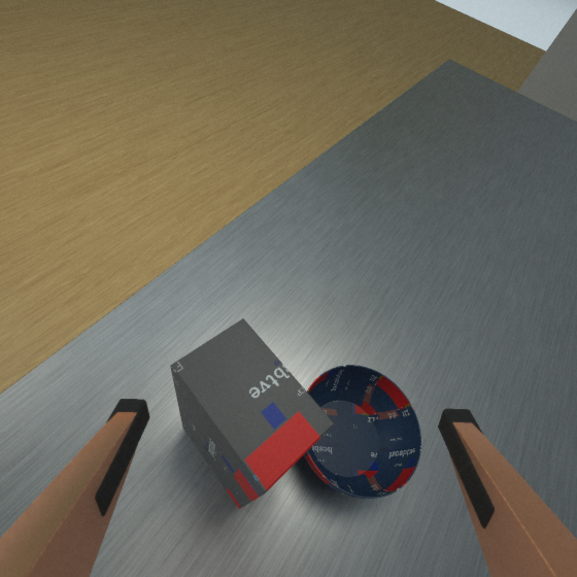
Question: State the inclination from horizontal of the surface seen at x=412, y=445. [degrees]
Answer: 82°.

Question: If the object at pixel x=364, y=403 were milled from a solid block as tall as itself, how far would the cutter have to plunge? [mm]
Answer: 45 millimetres.

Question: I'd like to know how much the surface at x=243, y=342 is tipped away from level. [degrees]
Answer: 0°.

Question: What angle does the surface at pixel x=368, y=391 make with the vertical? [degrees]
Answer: 27°.

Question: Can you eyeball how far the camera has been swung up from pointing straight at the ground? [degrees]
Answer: 36°.

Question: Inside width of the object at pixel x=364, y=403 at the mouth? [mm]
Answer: 105 millimetres.

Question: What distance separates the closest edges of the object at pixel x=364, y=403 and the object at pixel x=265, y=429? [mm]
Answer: 8 millimetres.

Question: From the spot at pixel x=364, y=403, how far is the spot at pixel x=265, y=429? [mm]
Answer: 192 millimetres.

